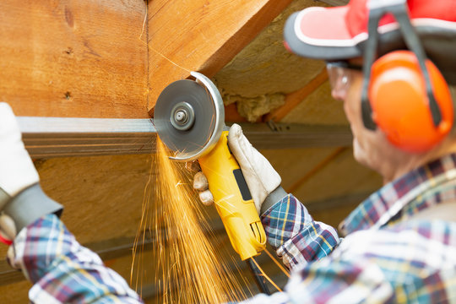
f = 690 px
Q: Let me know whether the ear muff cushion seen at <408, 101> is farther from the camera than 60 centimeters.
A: yes
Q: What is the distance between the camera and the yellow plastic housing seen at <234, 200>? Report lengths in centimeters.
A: Looks like 104.4 centimeters.
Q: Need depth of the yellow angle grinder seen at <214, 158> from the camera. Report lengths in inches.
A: Maybe 41.6 inches.
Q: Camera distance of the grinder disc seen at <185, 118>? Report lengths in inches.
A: Looks like 40.8 inches.
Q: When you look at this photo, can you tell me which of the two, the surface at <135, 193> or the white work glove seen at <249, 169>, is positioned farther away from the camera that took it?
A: Probably the surface at <135, 193>.
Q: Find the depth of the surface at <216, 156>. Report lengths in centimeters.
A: 105.7 centimeters.
